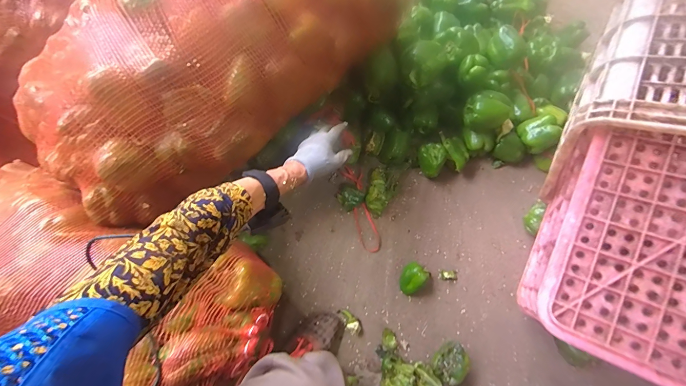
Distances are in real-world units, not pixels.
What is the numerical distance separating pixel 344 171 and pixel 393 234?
0.216 metres

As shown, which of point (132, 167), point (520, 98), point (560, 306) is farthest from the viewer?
point (520, 98)

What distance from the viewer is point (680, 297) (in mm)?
398

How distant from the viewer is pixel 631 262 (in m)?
0.414

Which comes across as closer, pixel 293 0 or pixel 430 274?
pixel 293 0

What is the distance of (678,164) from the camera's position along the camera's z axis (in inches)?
16.69

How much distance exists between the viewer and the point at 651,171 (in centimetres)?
43.4

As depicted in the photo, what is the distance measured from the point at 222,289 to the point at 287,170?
0.809 feet

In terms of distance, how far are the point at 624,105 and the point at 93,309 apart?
0.643 metres

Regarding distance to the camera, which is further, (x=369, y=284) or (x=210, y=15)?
(x=369, y=284)

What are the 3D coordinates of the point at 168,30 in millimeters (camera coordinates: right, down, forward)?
(-274, -255, 482)

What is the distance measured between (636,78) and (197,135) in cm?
68.0

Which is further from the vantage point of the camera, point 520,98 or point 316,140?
point 520,98

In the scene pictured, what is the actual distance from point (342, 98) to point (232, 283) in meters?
0.480

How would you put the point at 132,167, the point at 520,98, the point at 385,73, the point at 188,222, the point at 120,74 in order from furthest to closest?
the point at 520,98 → the point at 385,73 → the point at 132,167 → the point at 120,74 → the point at 188,222

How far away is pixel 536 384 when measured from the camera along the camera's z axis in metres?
0.705

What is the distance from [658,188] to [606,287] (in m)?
0.157

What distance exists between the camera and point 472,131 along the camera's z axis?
0.807 metres

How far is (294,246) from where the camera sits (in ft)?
2.650

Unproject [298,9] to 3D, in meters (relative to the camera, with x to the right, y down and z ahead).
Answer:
(-0.077, -0.318, 0.532)

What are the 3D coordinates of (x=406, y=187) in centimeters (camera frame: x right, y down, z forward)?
(17.3, -1.5, 83.3)

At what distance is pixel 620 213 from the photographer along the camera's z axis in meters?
0.442

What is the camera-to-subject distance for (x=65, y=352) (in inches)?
7.27
